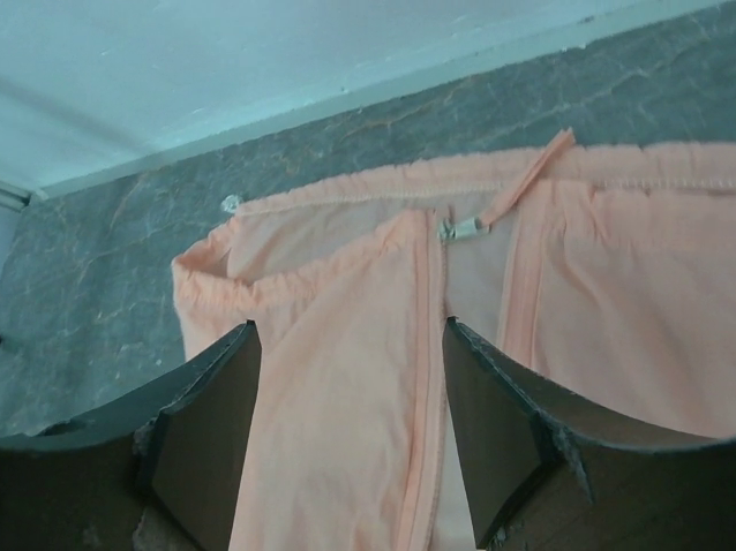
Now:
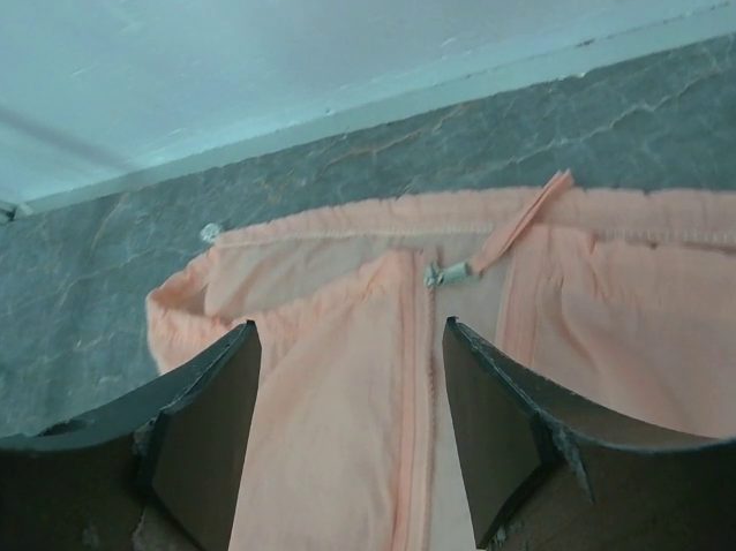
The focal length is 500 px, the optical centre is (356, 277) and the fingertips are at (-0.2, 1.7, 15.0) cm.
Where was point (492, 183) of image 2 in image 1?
[500, 145]
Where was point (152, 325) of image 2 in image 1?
[178, 286]
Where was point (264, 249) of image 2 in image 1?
[284, 215]
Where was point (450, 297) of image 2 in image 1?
[461, 250]
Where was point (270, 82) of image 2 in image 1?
[288, 63]
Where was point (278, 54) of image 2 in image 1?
[298, 34]
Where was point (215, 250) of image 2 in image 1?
[235, 220]
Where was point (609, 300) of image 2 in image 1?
[607, 242]
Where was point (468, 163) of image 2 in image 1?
[478, 129]
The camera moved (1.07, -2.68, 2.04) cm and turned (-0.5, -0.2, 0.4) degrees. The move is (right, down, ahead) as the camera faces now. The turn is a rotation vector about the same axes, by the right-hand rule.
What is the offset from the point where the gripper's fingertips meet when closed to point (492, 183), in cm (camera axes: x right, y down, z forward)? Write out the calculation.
Same point in image 1: (500, 145)
Lens distortion: small
With the camera's turn undone = (500, 145) rotated by (0.5, 0.2, -0.4) degrees = (501, 139)
Parallax in y = 139 - 183 = -44 px
Pixels from centre = 139 - 277 = -138 px
Depth = (focal length * move down - pixels from centre * move ahead) / parallax = (500 * (-2.68) - (-138) * 2.04) / (-44) = (-1340 - (-281.52)) / (-44) = -1058.48 / (-44) = 24.1 cm
Right of the camera = (x - centre x) * depth / focal length = (492 - 356) * 24.1 / 500 = 6.6 cm
Down from the camera = (y - centre y) * depth / focal length = (183 - 277) * 24.1 / 500 = -4.5 cm
Offset = (right, down, depth) - fingertips = (6.6, -4.5, 24.1) - (-0.2, 1.7, 15.0) = (6.8, -6.2, 9.1) cm
If I closed now, would that point be between the fingertips? no
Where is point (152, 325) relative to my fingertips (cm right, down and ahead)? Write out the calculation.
Same point in image 1: (178, 286)
Lens distortion: small
With the camera's turn undone = (178, 286) rotated by (0.5, 0.2, -0.4) degrees = (180, 283)
Parallax in y = 283 - 325 = -42 px
Pixels from centre = 283 - 277 = 6 px
Depth = (focal length * move down - pixels from centre * move ahead) / parallax = (500 * (-2.68) - 6 * 2.04) / (-42) = (-1340 - 12.24) / (-42) = -1352.24 / (-42) = 32.2 cm
Right of the camera = (x - centre x) * depth / focal length = (152 - 356) * 32.2 / 500 = -13.1 cm
Down from the camera = (y - centre y) * depth / focal length = (325 - 277) * 32.2 / 500 = 3.1 cm
Offset = (right, down, depth) - fingertips = (-13.1, 3.1, 32.2) - (-0.2, 1.7, 15.0) = (-12.9, 1.4, 17.2) cm
If I closed now, would that point be between the fingertips? no
